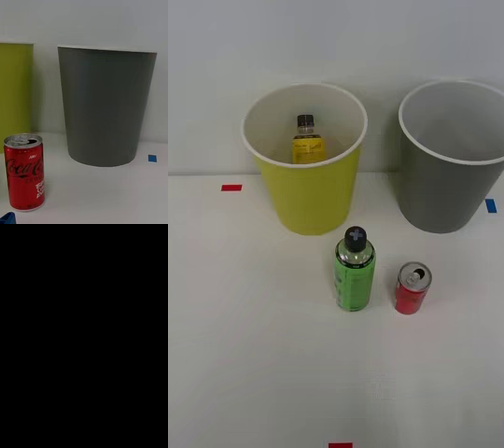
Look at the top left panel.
[request] Compare the depth of pixel column 134, row 138 and the small red can seen at column 25, row 173. Which is farther? Answer in a sentence.
[reply] Pixel column 134, row 138 is the more distant one.
[request] ok so pixel column 66, row 151 and the gray bin seen at column 106, row 106, which one is further away from the camera in this shot
Answer in a sentence.
[reply] That's pixel column 66, row 151.
[request] Distance of pixel column 112, row 145 from the lens? Answer in a sentence.
[reply] The depth is 48.4 cm.
[request] distance camera pixel column 108, row 120
Answer in a sentence.
[reply] It's roughly 46.7 cm from the lens.
[request] From the gray bin seen at column 106, row 106, how far is the small red can seen at column 25, row 173? Tell me briefly.
[reply] About 19.7 cm apart.
[request] Is pixel column 66, row 91 nearer the camera than pixel column 7, row 205, or is it the reverse? Answer in a sentence.
[reply] Pixel column 7, row 205 sits closer.
[request] how about pixel column 46, row 123, is it farther than 40 cm from the camera
(Y/N)
[reply] Y
[request] How far is pixel column 108, row 120 to pixel column 134, row 138? Tell me briefly.
[reply] roughly 8.5 cm
